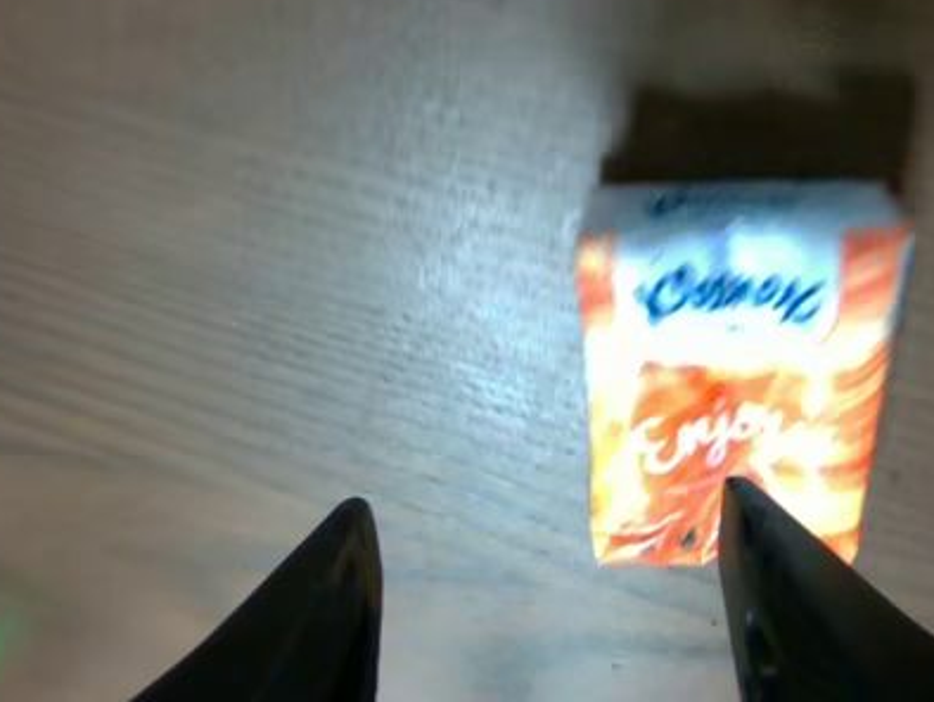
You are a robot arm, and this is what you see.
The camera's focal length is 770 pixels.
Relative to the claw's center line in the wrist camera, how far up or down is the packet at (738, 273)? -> Up: 0.018 meters
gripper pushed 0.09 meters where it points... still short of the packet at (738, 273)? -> No
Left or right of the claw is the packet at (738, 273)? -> Right
